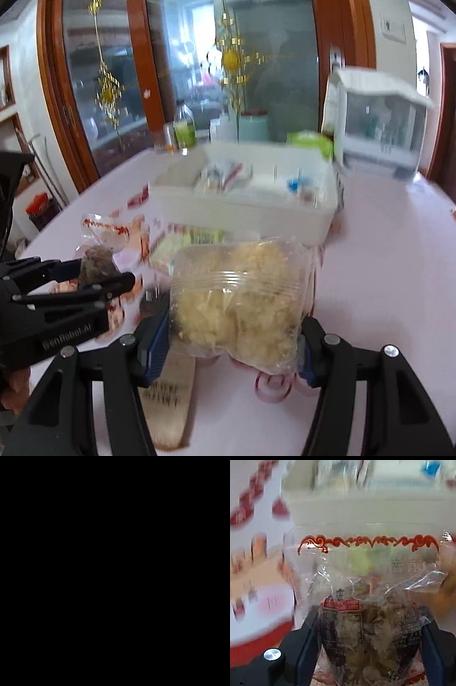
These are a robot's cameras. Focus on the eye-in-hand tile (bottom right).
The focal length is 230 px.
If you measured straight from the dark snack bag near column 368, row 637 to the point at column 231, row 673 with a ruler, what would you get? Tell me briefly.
Around 58 millimetres, point to point.
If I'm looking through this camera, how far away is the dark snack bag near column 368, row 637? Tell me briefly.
I'd say 91 millimetres.
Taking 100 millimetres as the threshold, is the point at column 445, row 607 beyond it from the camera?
Yep
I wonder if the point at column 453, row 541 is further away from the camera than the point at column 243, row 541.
Nope
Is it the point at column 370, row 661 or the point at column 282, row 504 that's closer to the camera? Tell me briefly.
The point at column 370, row 661 is nearer the lens.
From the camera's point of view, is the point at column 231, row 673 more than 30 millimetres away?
Yep
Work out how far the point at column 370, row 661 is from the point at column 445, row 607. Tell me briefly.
Roughly 152 millimetres.
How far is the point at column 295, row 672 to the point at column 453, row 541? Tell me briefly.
That's roughly 302 millimetres.
